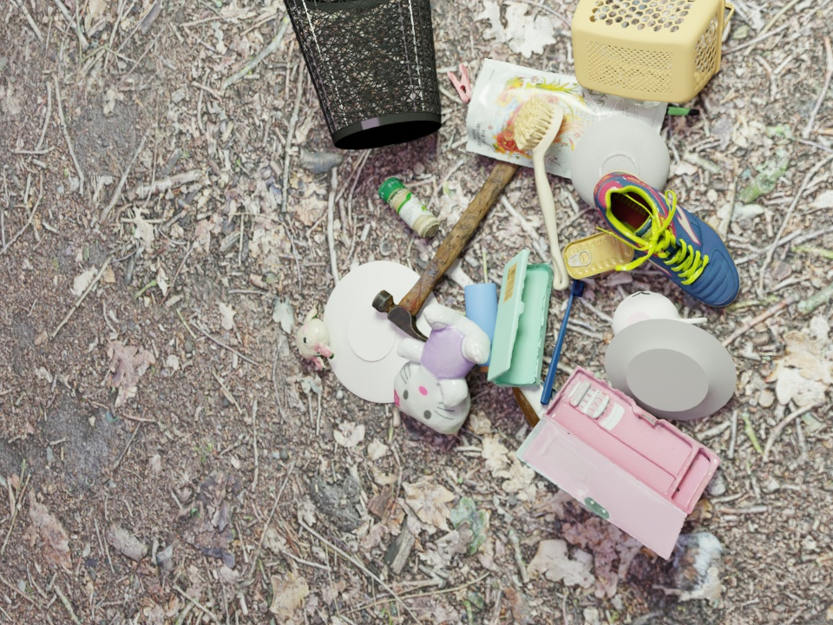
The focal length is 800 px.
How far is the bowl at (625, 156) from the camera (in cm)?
106.8
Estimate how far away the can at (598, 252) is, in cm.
110.5
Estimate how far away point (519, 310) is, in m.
1.076
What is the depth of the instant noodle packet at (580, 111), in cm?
111.7
